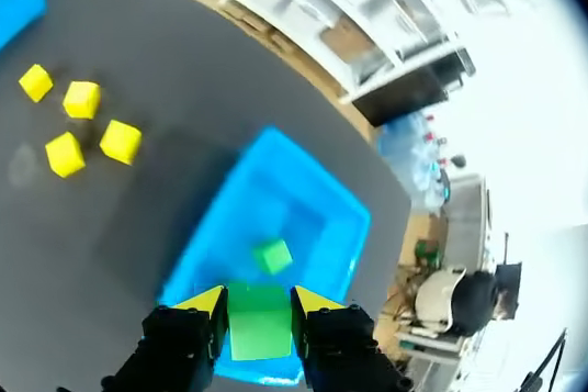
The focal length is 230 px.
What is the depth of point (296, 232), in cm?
29.2
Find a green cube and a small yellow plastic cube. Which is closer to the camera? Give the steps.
Green cube: pixel (273, 256), depth: about 23.7 cm
Small yellow plastic cube: pixel (70, 163), depth: about 15.9 cm
Depths: 15.9 < 23.7
Answer: small yellow plastic cube
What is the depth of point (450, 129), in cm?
139.1
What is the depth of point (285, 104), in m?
0.313
